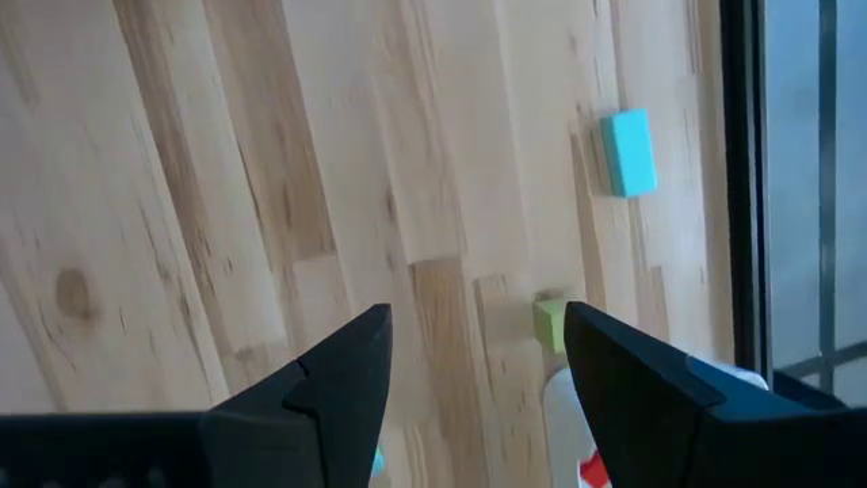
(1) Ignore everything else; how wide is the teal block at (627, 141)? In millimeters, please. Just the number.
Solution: 36
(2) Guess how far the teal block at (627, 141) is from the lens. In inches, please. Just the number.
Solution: 12.8
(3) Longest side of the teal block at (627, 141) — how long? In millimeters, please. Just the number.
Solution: 61
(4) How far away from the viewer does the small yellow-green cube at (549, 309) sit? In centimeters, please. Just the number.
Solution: 32.8
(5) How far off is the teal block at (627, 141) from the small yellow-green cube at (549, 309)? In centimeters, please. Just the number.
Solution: 13.7
